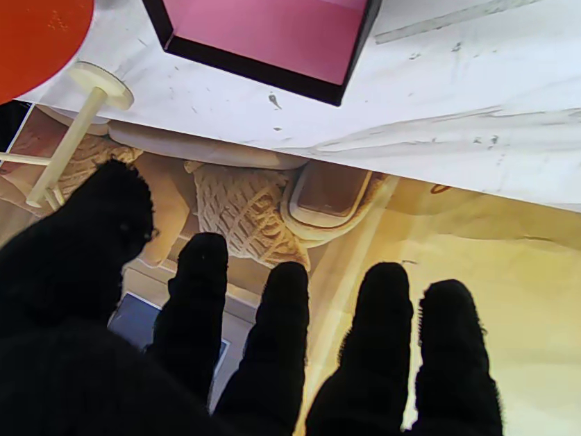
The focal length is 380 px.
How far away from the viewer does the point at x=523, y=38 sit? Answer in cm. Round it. About 26cm
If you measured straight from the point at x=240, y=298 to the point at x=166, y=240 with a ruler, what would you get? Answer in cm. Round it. About 19cm
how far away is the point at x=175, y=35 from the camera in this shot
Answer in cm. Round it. About 25cm
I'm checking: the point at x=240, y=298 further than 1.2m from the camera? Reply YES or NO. NO
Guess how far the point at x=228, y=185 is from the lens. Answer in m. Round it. About 0.66m
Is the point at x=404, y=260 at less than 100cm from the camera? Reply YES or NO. YES
